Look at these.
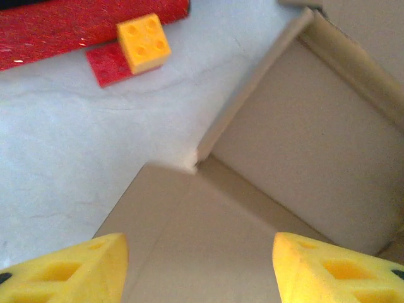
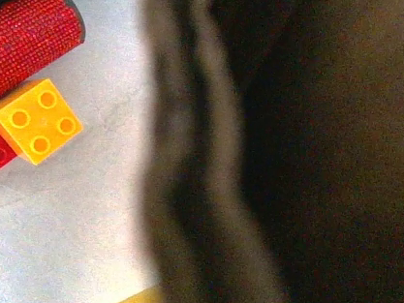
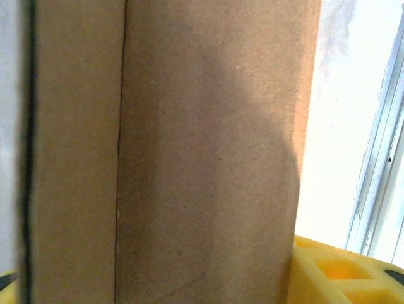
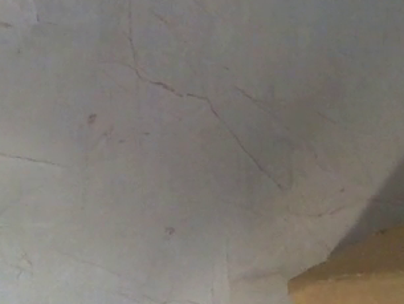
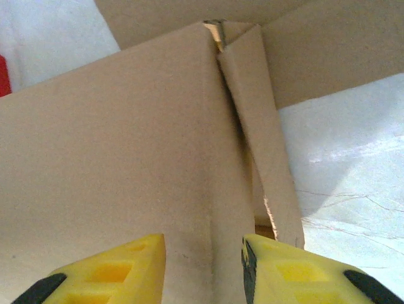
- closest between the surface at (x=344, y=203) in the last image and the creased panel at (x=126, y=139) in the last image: creased panel at (x=126, y=139) in the last image
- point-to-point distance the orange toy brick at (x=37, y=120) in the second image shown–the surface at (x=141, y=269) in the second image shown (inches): 7
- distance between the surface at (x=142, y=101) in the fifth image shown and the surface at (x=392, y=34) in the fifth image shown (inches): 5
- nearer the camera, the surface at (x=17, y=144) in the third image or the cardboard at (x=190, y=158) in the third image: cardboard at (x=190, y=158) in the third image
